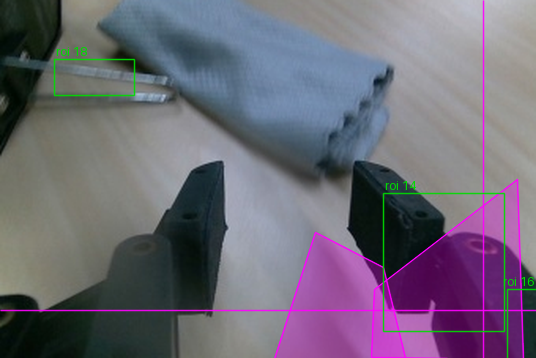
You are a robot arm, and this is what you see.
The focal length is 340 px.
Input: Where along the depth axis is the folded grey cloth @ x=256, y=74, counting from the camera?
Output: 0.169 m
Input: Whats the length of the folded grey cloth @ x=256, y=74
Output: 0.152 m
